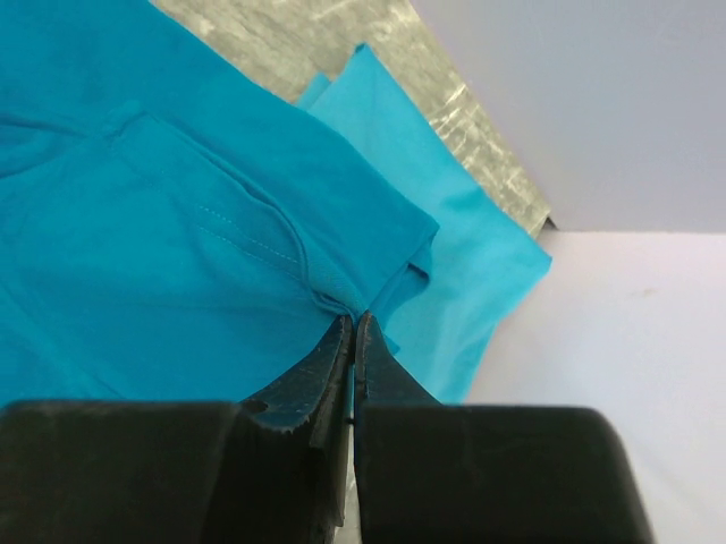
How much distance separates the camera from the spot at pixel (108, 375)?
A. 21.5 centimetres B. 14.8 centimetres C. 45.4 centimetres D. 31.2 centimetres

A. 21.5 centimetres

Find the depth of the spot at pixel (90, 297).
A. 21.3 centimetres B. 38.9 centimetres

A. 21.3 centimetres

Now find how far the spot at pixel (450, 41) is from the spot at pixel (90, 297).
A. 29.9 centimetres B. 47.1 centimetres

A. 29.9 centimetres

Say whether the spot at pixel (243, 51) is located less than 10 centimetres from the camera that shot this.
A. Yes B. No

B. No

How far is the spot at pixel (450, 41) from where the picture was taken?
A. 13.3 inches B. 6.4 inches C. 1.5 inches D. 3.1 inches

A. 13.3 inches

